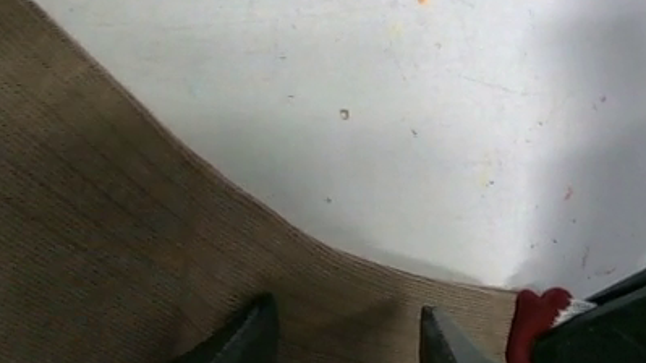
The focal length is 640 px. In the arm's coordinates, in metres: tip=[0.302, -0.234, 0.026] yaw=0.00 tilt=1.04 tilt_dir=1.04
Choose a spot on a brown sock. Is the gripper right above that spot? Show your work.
Brown sock: at (46, 247)
Going straight down, the gripper lands at: (311, 310)
Error right in the image ≈ -0.061 m
Error up in the image ≈ 0.018 m
Image right, in the arm's axes = (cos(yaw), sin(yaw)) = (cos(0.00), sin(0.00)) = (1.000, 0.000)
Image up, in the arm's axes = (-sin(yaw), cos(yaw)) = (0.000, 1.000)
Move = error right · image right + error up · image up = -0.061 · (1.000, 0.000) + 0.018 · (0.000, 1.000) = (-0.061, 0.018) m
New position = tip + move = (0.302, -0.234) + (-0.061, 0.018) = (0.241, -0.216) m
Length of the move = √((-0.061)² + 0.018²) = 0.064 m
Lined up (within 0.02 m)? 0.064 ≥ 0.02, so no
